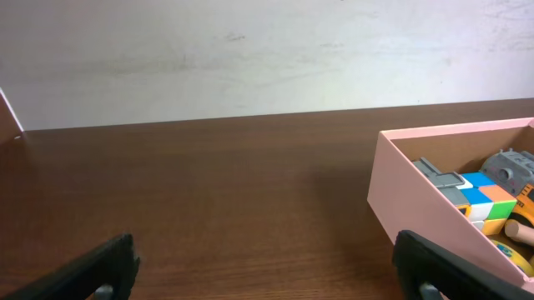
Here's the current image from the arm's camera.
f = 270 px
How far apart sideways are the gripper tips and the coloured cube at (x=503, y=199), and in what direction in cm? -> Right 24.0 centimetres
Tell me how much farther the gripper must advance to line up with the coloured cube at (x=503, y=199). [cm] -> ~15.3 centimetres
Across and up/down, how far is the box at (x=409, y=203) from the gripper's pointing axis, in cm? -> Right 13.6 centimetres / down 8.8 centimetres
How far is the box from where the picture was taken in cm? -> ~25.9 centimetres
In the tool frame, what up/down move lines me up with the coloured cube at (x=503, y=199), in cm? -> Down 9.2 centimetres
